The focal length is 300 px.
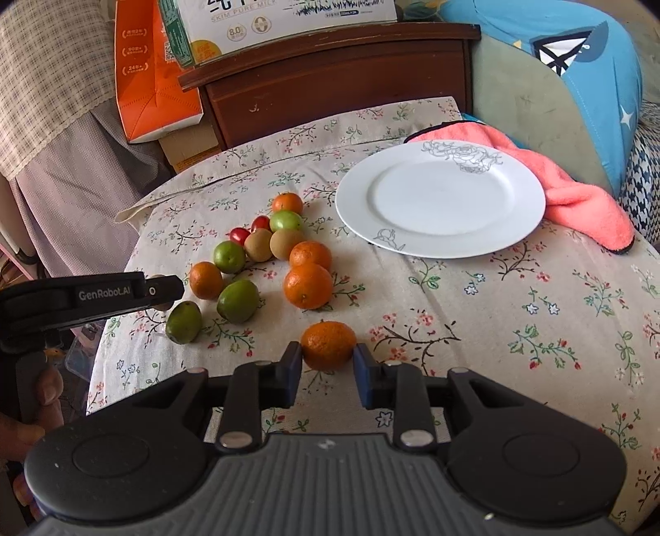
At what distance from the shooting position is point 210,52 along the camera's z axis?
0.373 metres

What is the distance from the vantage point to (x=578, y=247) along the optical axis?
20.4cm

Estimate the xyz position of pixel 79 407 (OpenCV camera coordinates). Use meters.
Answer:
(-0.602, 0.319, 0.521)

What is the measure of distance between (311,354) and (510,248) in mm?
187

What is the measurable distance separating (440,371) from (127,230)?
0.635 m

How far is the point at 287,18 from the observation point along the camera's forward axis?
0.358 meters

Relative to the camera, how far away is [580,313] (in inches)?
6.50

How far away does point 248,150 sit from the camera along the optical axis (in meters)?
0.426

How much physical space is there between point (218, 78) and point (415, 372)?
465 millimetres

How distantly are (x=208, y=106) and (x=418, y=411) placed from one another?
0.502 m

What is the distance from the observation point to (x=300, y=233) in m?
0.255

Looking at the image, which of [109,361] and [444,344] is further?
[109,361]

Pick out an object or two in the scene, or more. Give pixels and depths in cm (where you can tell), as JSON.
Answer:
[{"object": "white plate", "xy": [439, 202], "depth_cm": 26.7}, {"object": "pink towel", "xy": [578, 193], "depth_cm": 20.4}, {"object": "orange mandarin", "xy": [327, 344], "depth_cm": 13.8}, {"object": "blue cushion", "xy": [578, 74]}]

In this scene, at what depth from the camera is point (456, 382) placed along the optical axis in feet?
0.264

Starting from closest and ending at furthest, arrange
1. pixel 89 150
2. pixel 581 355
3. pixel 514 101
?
pixel 581 355
pixel 514 101
pixel 89 150

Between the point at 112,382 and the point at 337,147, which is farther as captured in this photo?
the point at 337,147

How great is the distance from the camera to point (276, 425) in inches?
6.57

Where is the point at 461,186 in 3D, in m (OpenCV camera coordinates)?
(0.136, -0.090, 0.276)
